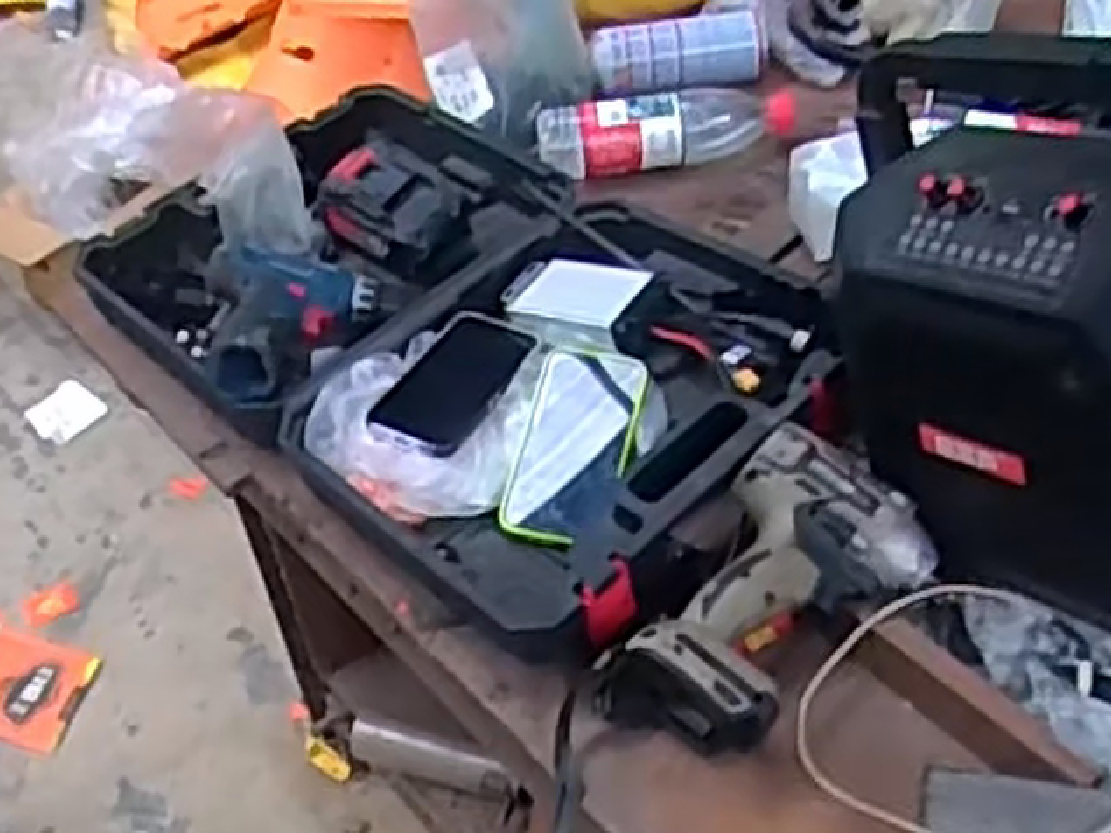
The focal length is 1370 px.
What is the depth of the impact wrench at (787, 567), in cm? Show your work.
Edges: (839, 447), (631, 728)
Real size across the line of sight ~ 21.1 cm
Size in pixels = sqrt((839 - 631)**2 + (728 - 447)**2) = 350 px
Distance = focal length * real size / size in pixels = 1370 * 21.1 / 350 = 82.6 cm
